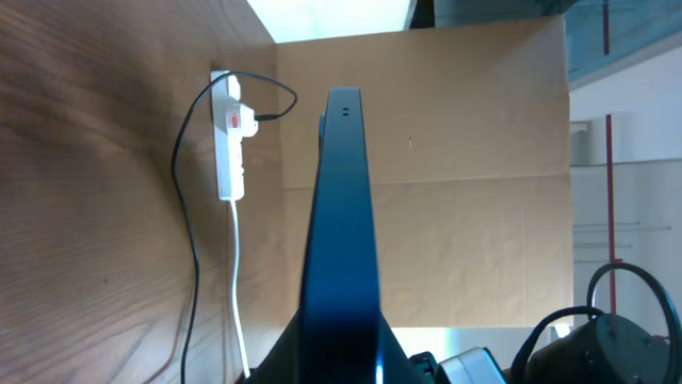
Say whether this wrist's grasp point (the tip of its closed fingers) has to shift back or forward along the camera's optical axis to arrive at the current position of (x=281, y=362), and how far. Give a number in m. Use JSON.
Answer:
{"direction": "back", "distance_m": 0.034}

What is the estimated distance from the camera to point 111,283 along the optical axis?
0.317m

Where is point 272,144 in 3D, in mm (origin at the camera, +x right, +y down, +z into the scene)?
(-189, -126, 914)

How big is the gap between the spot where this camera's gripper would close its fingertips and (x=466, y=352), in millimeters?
102

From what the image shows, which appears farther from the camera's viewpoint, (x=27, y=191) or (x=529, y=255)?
(x=529, y=255)

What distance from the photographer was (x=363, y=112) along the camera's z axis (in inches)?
36.47

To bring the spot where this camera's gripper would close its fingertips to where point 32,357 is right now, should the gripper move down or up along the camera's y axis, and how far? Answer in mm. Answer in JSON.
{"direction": "down", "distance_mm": 82}

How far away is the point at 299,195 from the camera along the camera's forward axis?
39.35 inches

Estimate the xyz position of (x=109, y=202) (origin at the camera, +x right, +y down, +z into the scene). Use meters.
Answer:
(-0.219, 0.009, 0.321)

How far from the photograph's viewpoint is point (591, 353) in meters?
0.193

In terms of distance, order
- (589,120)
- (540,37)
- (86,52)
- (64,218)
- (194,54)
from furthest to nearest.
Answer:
(589,120) → (540,37) → (194,54) → (86,52) → (64,218)

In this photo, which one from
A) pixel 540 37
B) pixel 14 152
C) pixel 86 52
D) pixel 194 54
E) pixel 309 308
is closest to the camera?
pixel 309 308

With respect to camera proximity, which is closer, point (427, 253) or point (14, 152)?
point (14, 152)

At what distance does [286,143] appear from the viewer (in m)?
0.993

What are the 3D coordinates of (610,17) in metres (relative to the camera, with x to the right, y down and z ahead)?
(1.891, -1.242, 2.435)

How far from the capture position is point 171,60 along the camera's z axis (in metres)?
0.439

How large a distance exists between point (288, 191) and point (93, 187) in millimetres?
701

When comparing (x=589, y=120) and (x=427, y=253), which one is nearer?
(x=427, y=253)

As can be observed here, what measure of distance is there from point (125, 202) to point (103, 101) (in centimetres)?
9.7

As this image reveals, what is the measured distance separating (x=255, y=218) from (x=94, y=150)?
0.454 meters

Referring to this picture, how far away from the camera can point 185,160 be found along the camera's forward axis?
1.530ft

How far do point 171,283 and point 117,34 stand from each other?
27.8 cm

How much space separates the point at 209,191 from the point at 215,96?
15.0 cm

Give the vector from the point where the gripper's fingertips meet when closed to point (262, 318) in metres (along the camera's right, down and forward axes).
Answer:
(-0.179, 0.244, 0.668)

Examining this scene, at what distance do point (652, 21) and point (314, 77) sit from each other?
107.84 inches

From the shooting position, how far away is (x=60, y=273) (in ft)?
0.869

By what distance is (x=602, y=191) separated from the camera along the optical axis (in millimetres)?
2784
